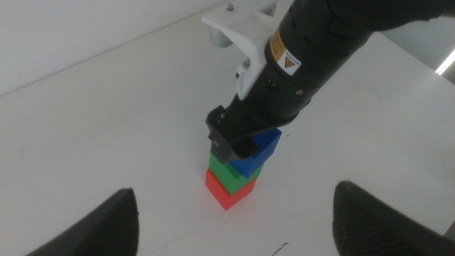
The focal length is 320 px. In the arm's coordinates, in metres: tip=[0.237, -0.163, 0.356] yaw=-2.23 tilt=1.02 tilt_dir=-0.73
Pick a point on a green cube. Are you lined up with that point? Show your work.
Green cube: at (232, 180)
Going straight down, the gripper lands: below the image
Error right in the image ≈ 0.027 m
Error up in the image ≈ 0.138 m
Image right, in the arm's axes = (cos(yaw), sin(yaw)) = (cos(-2.23), sin(-2.23)) = (-0.612, -0.790)
Image up, in the arm's axes = (-sin(yaw), cos(yaw)) = (0.790, -0.612)
Move = error right × image right + error up × image up = 0.027 × (-0.612, -0.790) + 0.138 × (0.790, -0.612) = (0.092, -0.106) m
Goal = tip + move = (0.237, -0.163) + (0.092, -0.106) = (0.329, -0.269) m
Length of the move = √(0.092² + (-0.106)²) = 0.140 m
Lined up (within 0.02 m)? 0.140 ≥ 0.02, so no
